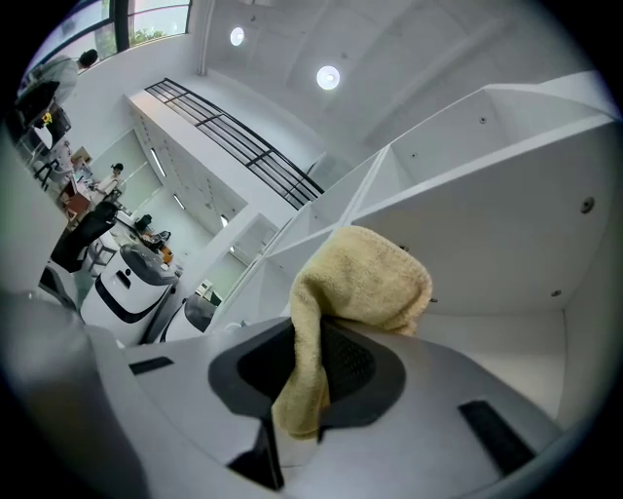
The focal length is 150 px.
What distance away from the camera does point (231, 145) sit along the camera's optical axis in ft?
7.432

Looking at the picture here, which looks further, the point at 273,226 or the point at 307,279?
the point at 273,226

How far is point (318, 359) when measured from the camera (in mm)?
88

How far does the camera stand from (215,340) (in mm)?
55

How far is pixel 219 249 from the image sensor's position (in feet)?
5.427

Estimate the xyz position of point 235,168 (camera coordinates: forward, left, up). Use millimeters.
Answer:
(2040, 1273, 1288)

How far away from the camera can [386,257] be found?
85 millimetres

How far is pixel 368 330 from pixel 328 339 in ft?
0.089

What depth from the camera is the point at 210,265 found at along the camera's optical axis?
1.554 metres

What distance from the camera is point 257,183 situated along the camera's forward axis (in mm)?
2161

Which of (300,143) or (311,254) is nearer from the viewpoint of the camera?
(311,254)

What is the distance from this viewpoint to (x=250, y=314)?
0.448m

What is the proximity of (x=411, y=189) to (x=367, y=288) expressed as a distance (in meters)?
0.091

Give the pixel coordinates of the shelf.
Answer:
(496, 341)

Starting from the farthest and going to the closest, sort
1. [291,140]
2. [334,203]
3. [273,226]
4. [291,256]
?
[291,140]
[273,226]
[334,203]
[291,256]

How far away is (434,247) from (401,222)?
0.044 m

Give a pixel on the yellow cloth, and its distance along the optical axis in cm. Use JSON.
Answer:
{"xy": [360, 283], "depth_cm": 8.9}

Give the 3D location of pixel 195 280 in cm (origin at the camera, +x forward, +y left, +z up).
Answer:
(141.6, 138.2, -38.1)
